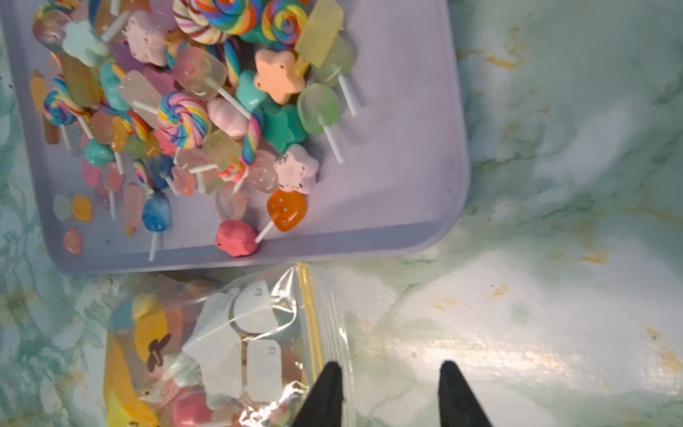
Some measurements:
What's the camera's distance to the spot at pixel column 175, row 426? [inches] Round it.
Its depth is about 8 inches.

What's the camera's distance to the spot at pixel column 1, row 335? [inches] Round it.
Its depth is about 18 inches.

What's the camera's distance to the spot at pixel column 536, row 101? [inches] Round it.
Its depth is about 5 inches.

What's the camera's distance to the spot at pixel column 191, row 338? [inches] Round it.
Its depth is about 7 inches.

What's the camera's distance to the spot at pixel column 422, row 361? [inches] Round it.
Its depth is about 6 inches.

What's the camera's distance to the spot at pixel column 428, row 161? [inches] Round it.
Its depth is about 6 inches.

